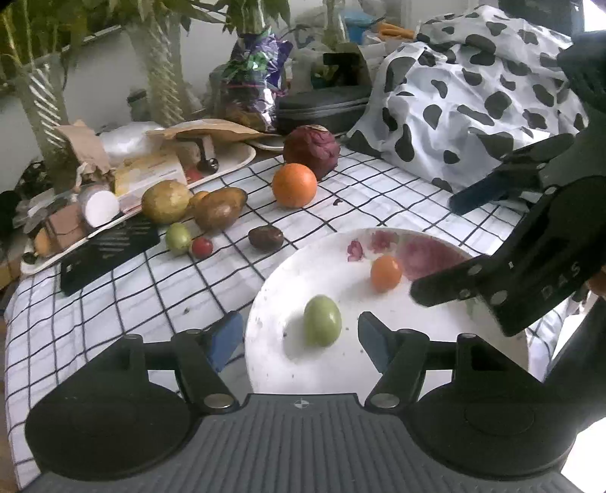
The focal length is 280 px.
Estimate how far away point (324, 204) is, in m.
0.334
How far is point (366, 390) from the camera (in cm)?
16.6
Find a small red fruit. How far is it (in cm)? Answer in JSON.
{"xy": [202, 247], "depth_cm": 27.1}
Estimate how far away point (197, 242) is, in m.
0.272
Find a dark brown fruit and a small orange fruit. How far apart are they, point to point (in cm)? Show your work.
Dark brown fruit: at (266, 238), depth ≈ 26.8 cm
Small orange fruit: at (385, 273), depth ≈ 21.3 cm
Difference across the image ≈ 10.4 cm
Depth difference = 26.8 - 21.3 = 5.5 cm
Total distance = √(difference across the image² + depth difference²) = √(10.4² + 5.5²) = 11.8 cm
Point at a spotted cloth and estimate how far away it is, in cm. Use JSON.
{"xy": [474, 94], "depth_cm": 40.4}
